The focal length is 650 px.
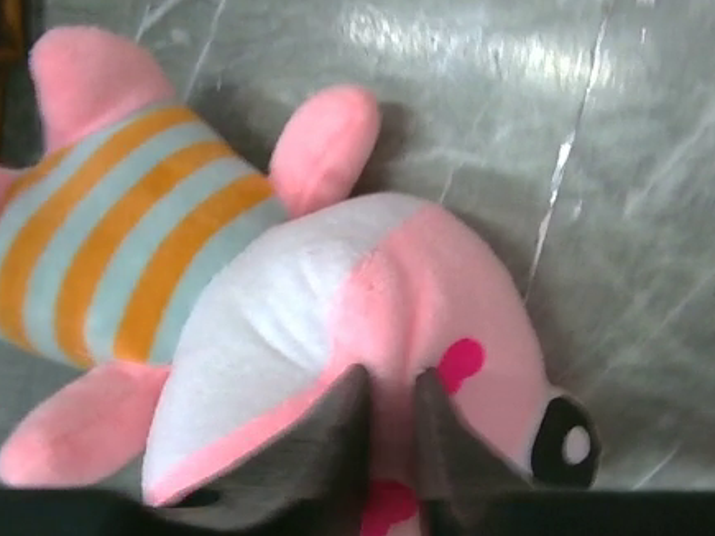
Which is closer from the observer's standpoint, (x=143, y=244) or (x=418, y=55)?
(x=143, y=244)

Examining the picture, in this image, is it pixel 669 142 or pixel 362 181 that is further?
pixel 362 181

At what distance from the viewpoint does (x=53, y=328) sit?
17.5 centimetres

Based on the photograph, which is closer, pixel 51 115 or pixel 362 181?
pixel 51 115

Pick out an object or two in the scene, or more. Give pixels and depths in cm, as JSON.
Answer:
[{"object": "pink stuffed toy", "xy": [369, 288], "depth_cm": 14.4}]

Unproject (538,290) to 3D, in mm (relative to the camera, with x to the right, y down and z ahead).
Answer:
(56, 7, 195)

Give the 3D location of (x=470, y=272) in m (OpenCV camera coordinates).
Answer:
(0.028, 0.001, 0.158)

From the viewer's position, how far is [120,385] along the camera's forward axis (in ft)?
0.556

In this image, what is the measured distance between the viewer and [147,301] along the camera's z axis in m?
0.170

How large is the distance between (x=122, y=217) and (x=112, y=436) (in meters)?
0.056

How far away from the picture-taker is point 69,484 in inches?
6.31

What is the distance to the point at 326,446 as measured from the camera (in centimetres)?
9.6

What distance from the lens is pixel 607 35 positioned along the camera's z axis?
0.177 meters

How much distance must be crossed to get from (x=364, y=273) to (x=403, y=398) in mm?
29

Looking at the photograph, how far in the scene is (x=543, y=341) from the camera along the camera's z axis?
0.196 metres

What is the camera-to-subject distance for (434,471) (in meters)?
0.087

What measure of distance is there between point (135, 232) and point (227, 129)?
0.251ft

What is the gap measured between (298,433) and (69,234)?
0.344 feet
